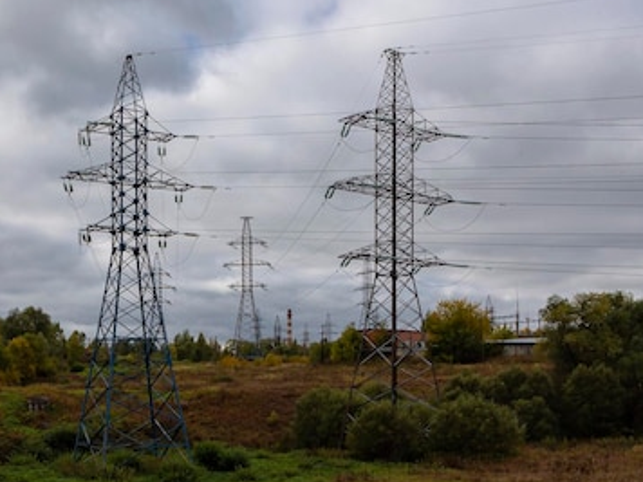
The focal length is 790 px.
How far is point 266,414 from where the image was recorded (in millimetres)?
56913

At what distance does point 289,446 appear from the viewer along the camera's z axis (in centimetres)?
4987

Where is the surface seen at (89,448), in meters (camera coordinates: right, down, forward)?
(-12.77, 11.43, 42.97)

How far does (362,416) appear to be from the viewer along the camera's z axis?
148 feet

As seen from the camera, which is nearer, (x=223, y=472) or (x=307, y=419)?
(x=223, y=472)

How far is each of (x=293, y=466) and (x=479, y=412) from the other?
10.9 meters

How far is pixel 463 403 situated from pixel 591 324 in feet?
56.4

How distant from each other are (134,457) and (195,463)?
3433mm

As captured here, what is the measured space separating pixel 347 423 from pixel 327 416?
134 cm

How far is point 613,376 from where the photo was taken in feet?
179

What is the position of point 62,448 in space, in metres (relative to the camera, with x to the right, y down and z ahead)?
(-15.79, 12.66, 47.50)

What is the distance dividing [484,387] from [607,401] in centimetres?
792

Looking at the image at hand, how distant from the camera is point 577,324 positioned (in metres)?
58.2

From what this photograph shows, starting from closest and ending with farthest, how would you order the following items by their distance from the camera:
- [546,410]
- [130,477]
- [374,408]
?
[130,477] → [374,408] → [546,410]

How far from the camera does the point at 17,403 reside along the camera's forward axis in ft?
192

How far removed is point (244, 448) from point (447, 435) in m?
12.7

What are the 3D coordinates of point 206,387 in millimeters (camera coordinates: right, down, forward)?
(-9910, 12608, 67862)

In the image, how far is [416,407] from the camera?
152ft

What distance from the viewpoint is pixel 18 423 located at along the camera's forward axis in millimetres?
54321

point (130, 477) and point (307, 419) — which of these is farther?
point (307, 419)

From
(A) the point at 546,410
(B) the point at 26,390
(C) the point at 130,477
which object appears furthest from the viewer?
(B) the point at 26,390

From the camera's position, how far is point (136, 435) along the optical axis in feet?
162

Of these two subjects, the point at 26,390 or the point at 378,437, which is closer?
the point at 378,437
